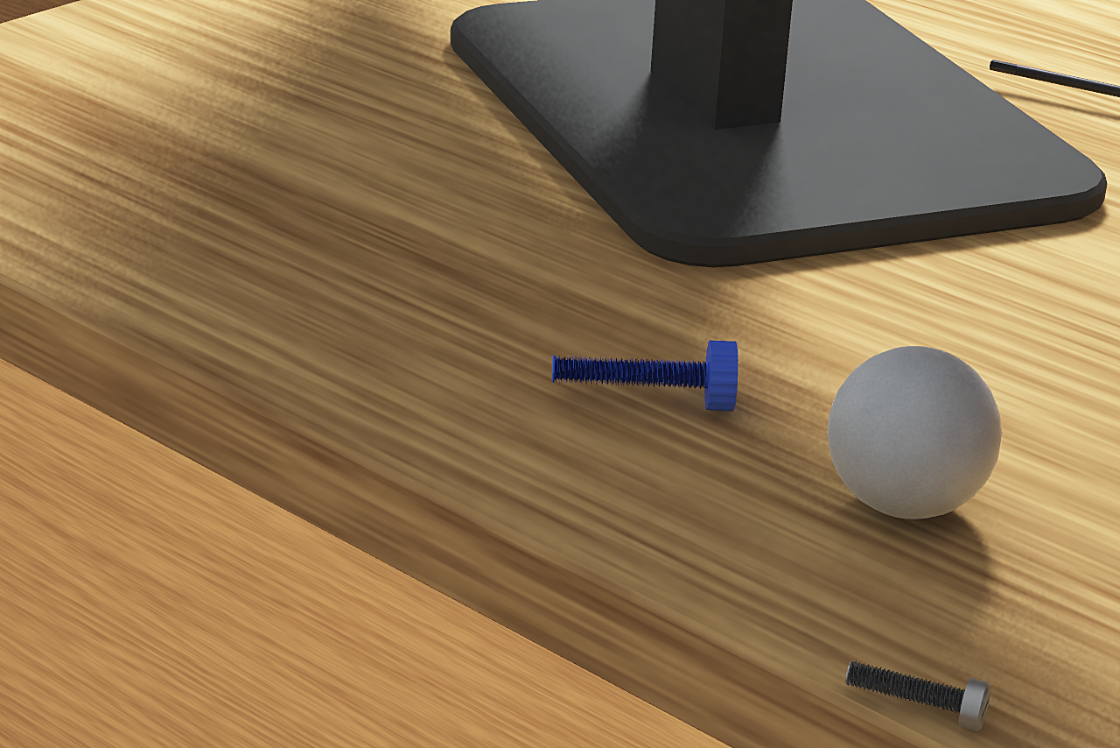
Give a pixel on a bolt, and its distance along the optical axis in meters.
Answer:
(926, 692), 0.537 meters

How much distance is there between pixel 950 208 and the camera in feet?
2.508

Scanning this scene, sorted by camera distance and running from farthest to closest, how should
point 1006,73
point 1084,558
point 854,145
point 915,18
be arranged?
1. point 915,18
2. point 1006,73
3. point 854,145
4. point 1084,558

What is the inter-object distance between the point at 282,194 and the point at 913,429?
0.872 feet

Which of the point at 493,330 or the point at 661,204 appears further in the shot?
the point at 661,204

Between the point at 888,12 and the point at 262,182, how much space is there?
0.299 meters

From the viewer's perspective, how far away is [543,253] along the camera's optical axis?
743mm

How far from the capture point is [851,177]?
0.782 metres

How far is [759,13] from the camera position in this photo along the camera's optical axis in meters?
0.798

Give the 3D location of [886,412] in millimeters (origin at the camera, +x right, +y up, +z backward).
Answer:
(81, -10, -591)

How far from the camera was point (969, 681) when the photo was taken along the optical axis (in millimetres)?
533

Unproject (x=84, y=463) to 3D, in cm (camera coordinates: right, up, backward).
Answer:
(-40.4, -7.6, -203.1)

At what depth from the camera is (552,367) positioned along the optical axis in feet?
2.144

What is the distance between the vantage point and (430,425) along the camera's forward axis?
646 mm

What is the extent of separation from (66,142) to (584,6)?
8.55 inches

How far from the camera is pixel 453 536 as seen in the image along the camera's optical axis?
0.614m

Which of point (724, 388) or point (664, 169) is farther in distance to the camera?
point (664, 169)

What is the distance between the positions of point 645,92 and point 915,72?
0.343ft
